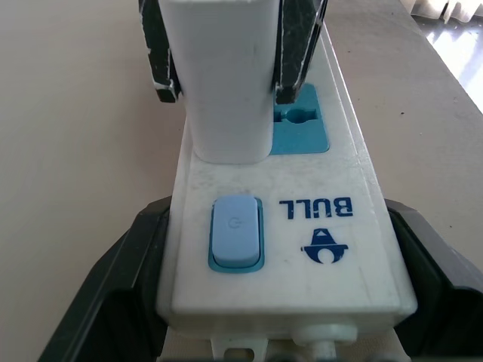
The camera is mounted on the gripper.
[INFO] the blue switch width (real) (inches): 0.5
[INFO] the blue switch size along longest axis (inches): 0.8
